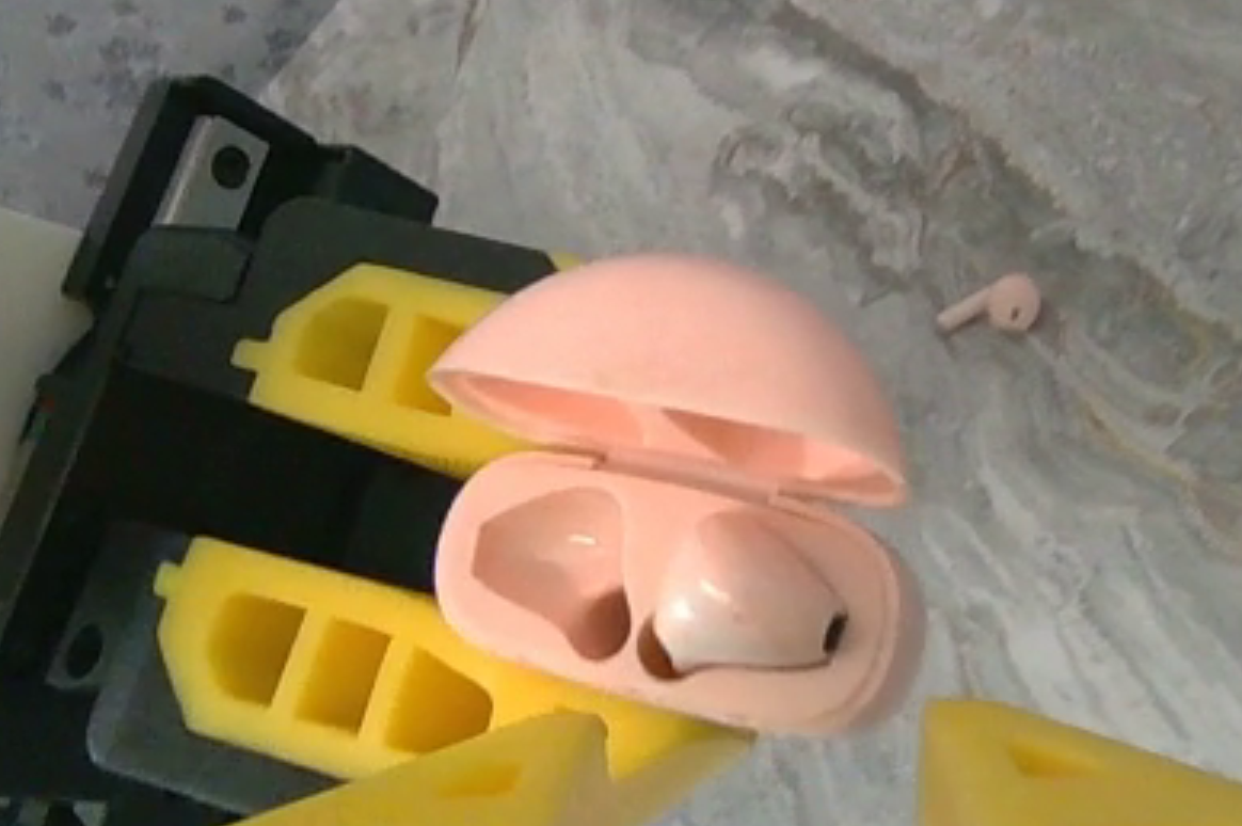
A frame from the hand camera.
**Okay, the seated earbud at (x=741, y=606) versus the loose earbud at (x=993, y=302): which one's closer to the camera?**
The seated earbud

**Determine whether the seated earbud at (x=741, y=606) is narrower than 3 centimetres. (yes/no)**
Yes

